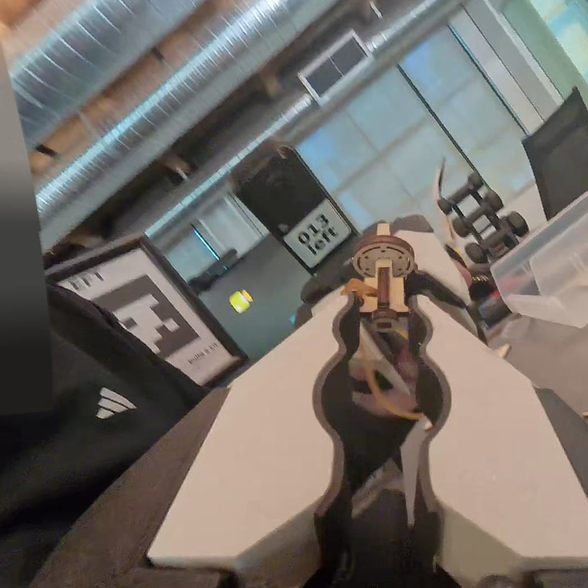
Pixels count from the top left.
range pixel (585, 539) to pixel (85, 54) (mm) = 3322
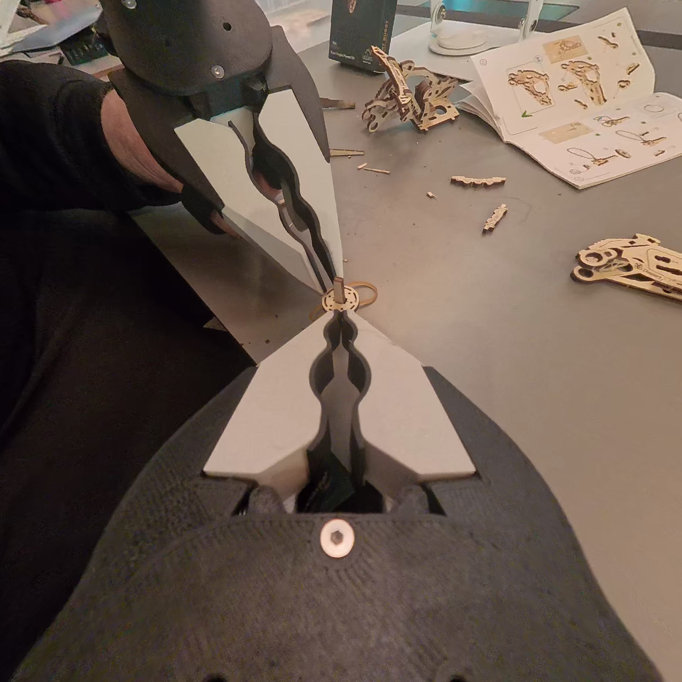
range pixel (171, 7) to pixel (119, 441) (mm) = 222
